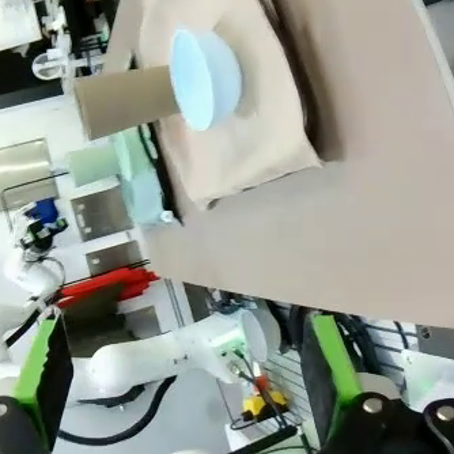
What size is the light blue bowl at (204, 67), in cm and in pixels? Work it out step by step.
Real size ≈ 10.3 cm
Opposite edges: (205, 31), (205, 128)
Apparent size = 128 - 31 = 97 px
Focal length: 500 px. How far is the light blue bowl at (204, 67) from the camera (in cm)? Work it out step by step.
Depth = focal length * real size / apparent size = 500 * 10.3 / 97 = 53.1 cm
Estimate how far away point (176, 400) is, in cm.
458.6
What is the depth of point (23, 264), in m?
1.45
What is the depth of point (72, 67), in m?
3.38
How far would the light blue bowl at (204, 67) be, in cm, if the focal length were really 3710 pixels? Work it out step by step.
Depth = focal length * real size / apparent size = 3710 * 10.3 / 97 = 393.9 cm
